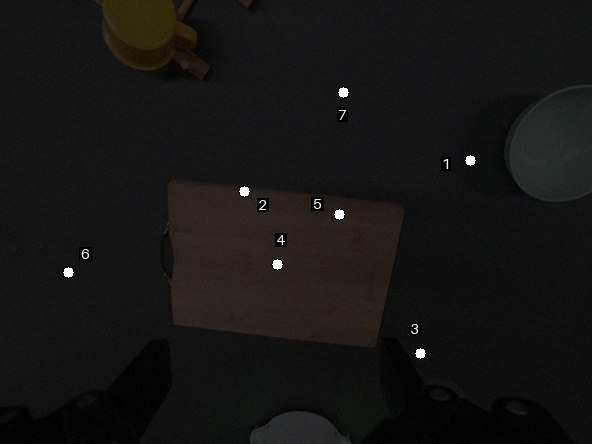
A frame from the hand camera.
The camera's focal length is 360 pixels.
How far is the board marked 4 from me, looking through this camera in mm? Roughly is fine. 532 millimetres.
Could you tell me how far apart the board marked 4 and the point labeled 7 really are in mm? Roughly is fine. 255 millimetres.
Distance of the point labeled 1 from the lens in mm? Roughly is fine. 479 millimetres.
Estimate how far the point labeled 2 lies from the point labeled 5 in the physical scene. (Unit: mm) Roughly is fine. 135 millimetres.
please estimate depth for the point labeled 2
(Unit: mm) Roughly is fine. 497 millimetres.
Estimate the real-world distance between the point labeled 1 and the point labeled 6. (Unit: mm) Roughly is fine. 627 millimetres.
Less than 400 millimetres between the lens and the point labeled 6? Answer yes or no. No.
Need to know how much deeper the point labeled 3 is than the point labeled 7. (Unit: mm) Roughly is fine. 129 millimetres.
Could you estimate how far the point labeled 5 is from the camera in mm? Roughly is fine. 501 millimetres.
